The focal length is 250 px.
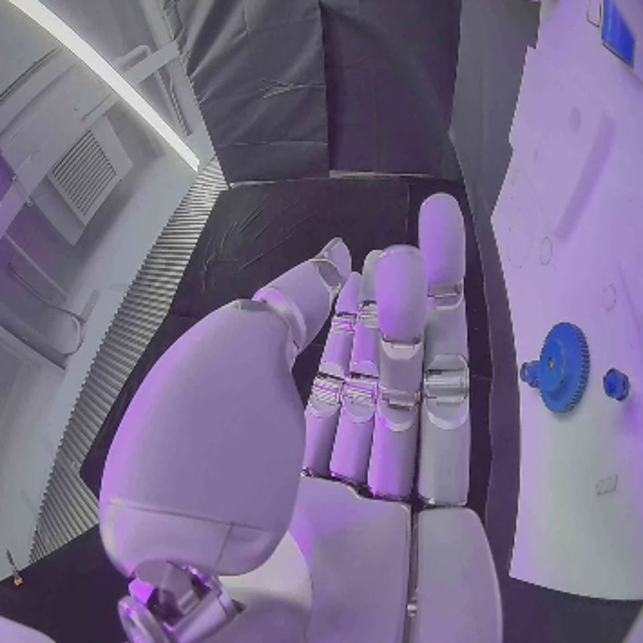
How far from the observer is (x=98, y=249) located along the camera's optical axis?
1.33 metres

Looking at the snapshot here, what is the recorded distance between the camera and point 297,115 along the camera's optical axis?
1.05 meters

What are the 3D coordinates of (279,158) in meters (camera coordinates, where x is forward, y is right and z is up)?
(1.224, -0.207, 0.715)

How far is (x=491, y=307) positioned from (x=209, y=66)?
1.41 m

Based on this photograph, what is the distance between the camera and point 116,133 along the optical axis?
132.0cm

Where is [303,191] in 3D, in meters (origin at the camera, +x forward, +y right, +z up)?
(1.226, -0.083, 0.548)

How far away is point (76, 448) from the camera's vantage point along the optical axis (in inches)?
33.22

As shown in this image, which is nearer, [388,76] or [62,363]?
[388,76]

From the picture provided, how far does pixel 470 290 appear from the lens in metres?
0.89

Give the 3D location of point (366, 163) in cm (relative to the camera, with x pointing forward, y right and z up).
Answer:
(118.9, 25.1, 65.2)

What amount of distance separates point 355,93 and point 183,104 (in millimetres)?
2125

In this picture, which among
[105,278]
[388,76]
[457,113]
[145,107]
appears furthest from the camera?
[105,278]

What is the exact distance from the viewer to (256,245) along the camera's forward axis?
112.0 cm

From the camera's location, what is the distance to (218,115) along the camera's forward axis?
1084 mm

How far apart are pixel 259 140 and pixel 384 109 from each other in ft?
2.13

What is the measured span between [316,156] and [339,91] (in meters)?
0.30

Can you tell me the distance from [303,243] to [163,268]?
0.84m

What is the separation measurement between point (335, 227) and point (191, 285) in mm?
738

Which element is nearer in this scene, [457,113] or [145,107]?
[457,113]

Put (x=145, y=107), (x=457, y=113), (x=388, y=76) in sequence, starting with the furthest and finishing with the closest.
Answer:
(x=145, y=107) → (x=388, y=76) → (x=457, y=113)

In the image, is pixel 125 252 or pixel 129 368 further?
pixel 125 252

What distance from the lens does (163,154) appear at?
5.658 ft

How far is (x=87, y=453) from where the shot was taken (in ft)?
2.61
